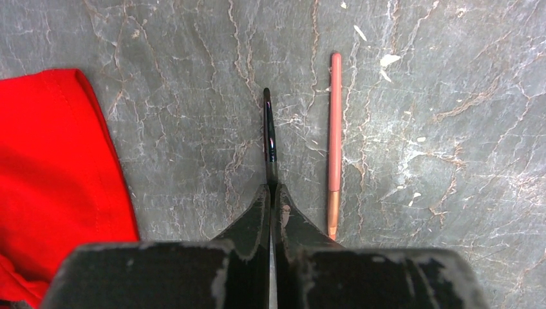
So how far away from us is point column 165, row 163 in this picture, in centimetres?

Maybe 14.9 centimetres.

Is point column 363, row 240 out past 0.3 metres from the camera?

Nope

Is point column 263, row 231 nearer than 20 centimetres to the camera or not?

Yep

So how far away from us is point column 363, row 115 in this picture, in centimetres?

It's about 13.2 centimetres away.

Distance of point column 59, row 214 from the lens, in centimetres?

Roughly 15.8 centimetres from the viewpoint.

